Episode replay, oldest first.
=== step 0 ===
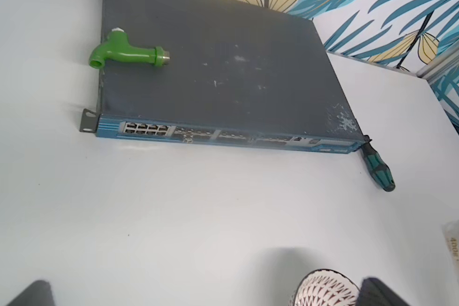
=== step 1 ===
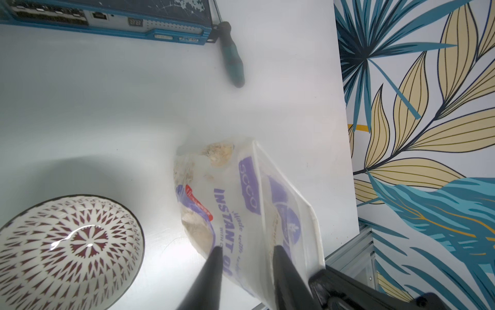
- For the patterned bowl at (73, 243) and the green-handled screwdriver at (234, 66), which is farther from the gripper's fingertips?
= green-handled screwdriver
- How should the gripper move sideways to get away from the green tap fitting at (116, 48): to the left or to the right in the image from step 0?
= right
